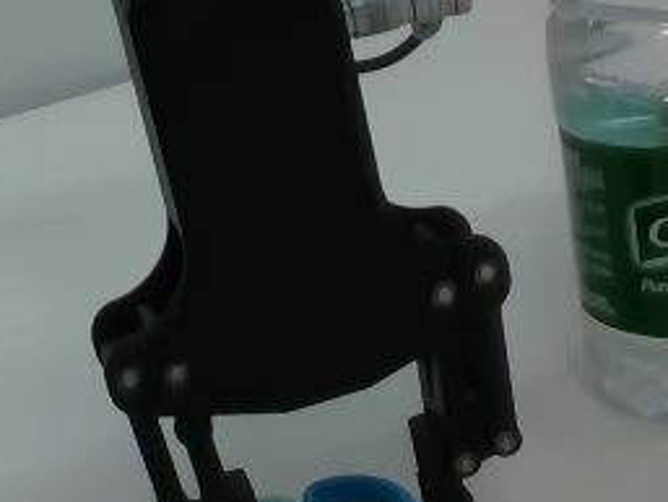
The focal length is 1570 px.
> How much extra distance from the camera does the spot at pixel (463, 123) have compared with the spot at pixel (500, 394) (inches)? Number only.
13.4
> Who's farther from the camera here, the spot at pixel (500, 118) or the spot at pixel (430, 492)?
spot at pixel (500, 118)
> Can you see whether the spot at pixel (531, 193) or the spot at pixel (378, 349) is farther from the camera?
spot at pixel (531, 193)
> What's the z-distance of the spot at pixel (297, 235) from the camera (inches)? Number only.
12.2
